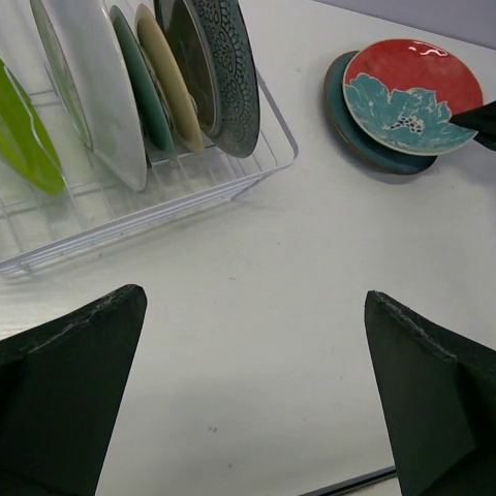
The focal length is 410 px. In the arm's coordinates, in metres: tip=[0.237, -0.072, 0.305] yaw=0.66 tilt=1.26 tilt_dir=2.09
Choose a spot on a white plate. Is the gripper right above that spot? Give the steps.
White plate: at (94, 98)
Where the gripper would land: (145, 359)
Error right in the picture ~ -0.075 m
Error up in the picture ~ 0.164 m
Picture right, in the arm's axes = (cos(yaw), sin(yaw)) = (cos(0.66), sin(0.66)) = (0.790, 0.613)
Picture up, in the arm's axes = (-sin(yaw), cos(yaw)) = (-0.613, 0.790)
Move = error right * picture right + error up * picture up = -0.075 * (0.790, 0.613) + 0.164 * (-0.613, 0.790) = (-0.160, 0.084) m
Goal = tip + move = (0.237, -0.072) + (-0.160, 0.084) = (0.077, 0.012) m
Distance to move = sqrt((-0.160)**2 + 0.084**2) = 0.181 m
Lined up (within 0.02 m)? 0.181 >= 0.02, so no
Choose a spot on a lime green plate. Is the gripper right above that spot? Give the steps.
Lime green plate: at (0, 103)
Where the gripper would land: (145, 359)
Error right in the picture ~ -0.151 m
Error up in the picture ~ 0.193 m
Picture right, in the arm's axes = (cos(yaw), sin(yaw)) = (cos(0.66), sin(0.66)) = (0.790, 0.613)
Picture up, in the arm's axes = (-sin(yaw), cos(yaw)) = (-0.613, 0.790)
Move = error right * picture right + error up * picture up = -0.151 * (0.790, 0.613) + 0.193 * (-0.613, 0.790) = (-0.238, 0.060) m
Goal = tip + move = (0.237, -0.072) + (-0.238, 0.060) = (-0.001, -0.012) m
Distance to move = sqrt((-0.238)**2 + 0.060**2) = 0.245 m
Lined up (within 0.02 m)? 0.245 >= 0.02, so no
